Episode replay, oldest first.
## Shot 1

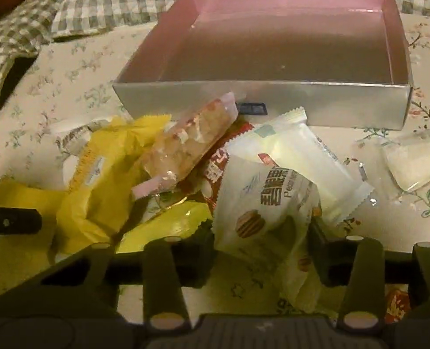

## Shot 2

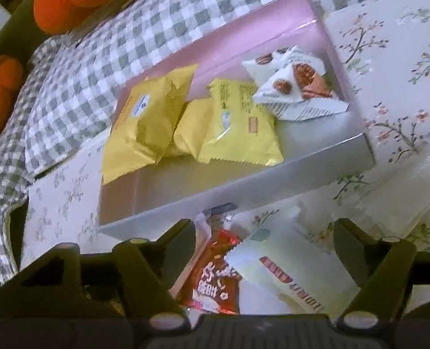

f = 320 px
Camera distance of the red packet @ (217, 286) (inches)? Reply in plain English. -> The camera is 8.8 in from the red packet @ (217, 286).
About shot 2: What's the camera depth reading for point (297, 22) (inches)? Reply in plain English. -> Depth: 12.6 in.
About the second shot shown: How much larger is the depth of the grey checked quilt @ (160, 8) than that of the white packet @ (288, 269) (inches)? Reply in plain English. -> Estimated 6.9 in.
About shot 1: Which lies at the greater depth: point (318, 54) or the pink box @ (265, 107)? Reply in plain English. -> Point (318, 54) is the more distant one.
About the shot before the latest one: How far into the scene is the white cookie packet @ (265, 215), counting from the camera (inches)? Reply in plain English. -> Roughly 5.2 in.
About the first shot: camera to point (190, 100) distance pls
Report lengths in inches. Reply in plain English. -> I'd estimate 10.6 in.
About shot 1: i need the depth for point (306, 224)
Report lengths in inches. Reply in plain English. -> That's 5.0 in.
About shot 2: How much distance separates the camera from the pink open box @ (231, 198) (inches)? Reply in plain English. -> I'd say 9.6 in.
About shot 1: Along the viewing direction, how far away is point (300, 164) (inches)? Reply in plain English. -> Close to 8.2 in.
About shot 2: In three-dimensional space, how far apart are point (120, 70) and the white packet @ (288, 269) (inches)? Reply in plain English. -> Roughly 13.1 in.
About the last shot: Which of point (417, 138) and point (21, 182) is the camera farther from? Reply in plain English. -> Point (21, 182) sits farther back.
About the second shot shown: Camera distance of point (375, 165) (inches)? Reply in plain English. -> The depth is 8.5 in.
